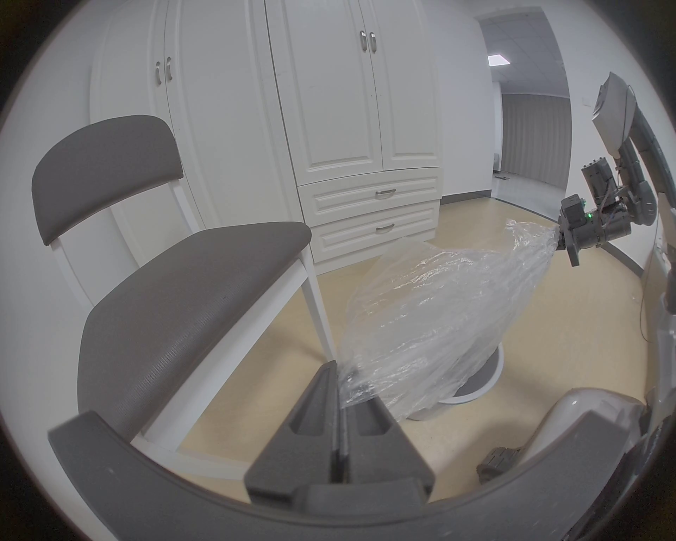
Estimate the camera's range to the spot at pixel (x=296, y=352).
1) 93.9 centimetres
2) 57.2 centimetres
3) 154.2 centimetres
2

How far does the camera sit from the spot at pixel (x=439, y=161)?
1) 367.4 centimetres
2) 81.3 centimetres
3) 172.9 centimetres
2

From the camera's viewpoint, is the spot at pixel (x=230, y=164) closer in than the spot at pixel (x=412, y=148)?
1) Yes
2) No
1

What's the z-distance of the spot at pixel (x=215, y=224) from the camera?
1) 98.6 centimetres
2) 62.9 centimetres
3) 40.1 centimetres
2

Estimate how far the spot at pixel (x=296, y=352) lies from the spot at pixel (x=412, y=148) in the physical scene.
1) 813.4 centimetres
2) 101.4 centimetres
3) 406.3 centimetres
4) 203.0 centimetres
2

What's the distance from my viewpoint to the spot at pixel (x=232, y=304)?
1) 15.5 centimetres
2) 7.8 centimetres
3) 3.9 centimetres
1

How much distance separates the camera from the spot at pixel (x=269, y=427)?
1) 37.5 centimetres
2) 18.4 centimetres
1

